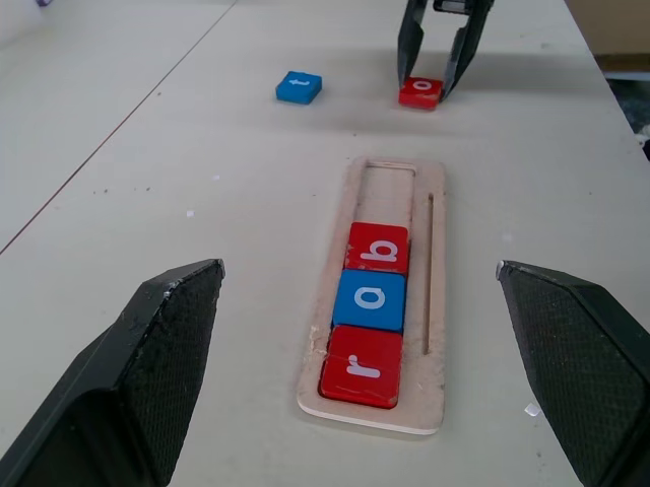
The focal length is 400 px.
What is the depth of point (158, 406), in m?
0.067
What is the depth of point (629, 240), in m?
0.216
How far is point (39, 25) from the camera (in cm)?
45.6
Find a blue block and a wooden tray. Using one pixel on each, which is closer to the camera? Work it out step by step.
Blue block: pixel (369, 296), depth ≈ 19.0 cm
Wooden tray: pixel (389, 192), depth ≈ 24.6 cm
Compare the depths: 19.0 < 24.6
Closer: blue block
